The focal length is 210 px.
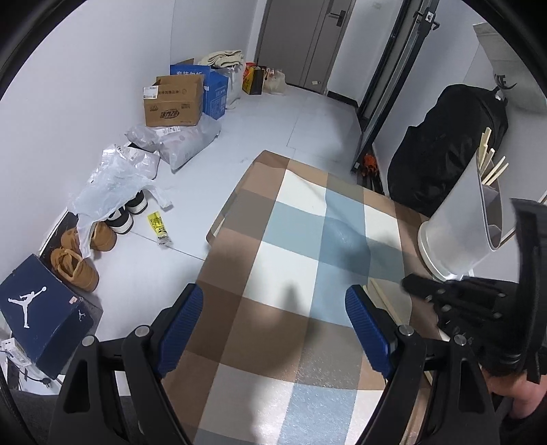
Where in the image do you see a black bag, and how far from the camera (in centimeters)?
(444, 147), 34.1 centimeters

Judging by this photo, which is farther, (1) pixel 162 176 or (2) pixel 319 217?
(1) pixel 162 176

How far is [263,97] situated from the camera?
4.941ft

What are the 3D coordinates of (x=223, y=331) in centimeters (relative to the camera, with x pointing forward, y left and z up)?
(15.8, 4.1, -8.1)

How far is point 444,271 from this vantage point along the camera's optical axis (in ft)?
0.73

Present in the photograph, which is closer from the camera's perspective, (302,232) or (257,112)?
(302,232)

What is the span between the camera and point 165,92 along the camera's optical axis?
2.215 ft

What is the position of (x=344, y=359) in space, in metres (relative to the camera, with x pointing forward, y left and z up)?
(0.162, -0.066, -0.116)

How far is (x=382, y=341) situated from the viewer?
2.63 inches

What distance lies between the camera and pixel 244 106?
1.33m

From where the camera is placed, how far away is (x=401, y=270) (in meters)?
0.24

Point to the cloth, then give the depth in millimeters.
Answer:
(291,274), 204 millimeters

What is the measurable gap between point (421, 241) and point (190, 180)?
2.727ft

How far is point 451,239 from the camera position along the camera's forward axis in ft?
0.66

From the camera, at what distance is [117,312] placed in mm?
481

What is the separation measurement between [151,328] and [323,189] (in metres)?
0.27

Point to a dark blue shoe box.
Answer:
(41, 308)

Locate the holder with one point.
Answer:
[462, 226]

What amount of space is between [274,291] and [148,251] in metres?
0.59

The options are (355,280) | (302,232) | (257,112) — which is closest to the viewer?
(355,280)

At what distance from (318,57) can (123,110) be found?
1999 mm
